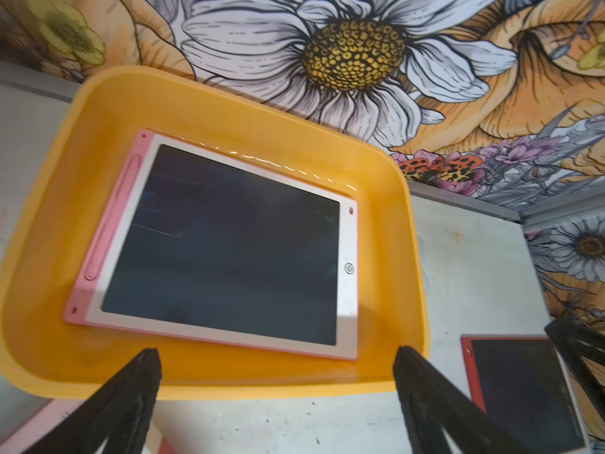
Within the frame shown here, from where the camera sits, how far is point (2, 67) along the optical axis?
0.751 ft

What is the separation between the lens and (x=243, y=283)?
0.263 metres

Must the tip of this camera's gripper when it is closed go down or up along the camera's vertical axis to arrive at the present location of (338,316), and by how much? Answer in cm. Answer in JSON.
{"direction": "down", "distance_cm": 4.7}

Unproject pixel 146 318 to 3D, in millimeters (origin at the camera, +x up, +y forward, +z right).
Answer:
(-78, 222, -143)

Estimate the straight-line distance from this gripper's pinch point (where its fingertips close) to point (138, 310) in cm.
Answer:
18.9

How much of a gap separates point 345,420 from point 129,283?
254mm

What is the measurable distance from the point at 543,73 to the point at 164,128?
1.383 ft

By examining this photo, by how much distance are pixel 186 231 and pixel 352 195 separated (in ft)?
0.723

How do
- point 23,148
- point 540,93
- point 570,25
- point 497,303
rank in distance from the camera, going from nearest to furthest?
point 23,148, point 570,25, point 540,93, point 497,303

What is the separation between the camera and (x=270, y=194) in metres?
0.309

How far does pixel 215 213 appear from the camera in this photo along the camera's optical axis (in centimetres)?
27.3

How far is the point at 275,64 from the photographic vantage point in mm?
270

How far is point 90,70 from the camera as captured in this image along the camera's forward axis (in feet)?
0.852

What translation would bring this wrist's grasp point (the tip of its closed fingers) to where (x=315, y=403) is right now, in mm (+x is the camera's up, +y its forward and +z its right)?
(-122, 173, 20)

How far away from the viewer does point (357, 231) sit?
1.134ft

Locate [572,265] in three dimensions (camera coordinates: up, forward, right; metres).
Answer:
(-0.070, 0.561, 0.535)

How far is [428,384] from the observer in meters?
0.081

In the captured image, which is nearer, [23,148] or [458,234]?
[23,148]

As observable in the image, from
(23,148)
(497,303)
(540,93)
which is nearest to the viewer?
(23,148)

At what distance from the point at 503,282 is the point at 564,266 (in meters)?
0.208

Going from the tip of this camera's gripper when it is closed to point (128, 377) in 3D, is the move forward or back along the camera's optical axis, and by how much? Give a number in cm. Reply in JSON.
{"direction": "back", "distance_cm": 2.2}

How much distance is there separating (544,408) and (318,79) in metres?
0.552

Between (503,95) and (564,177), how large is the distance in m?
0.293

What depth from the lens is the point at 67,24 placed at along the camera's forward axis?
21.8 centimetres

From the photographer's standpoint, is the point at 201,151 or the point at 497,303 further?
the point at 497,303

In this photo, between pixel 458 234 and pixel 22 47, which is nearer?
pixel 22 47

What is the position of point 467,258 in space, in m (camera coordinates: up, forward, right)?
(-0.048, 0.454, 0.273)
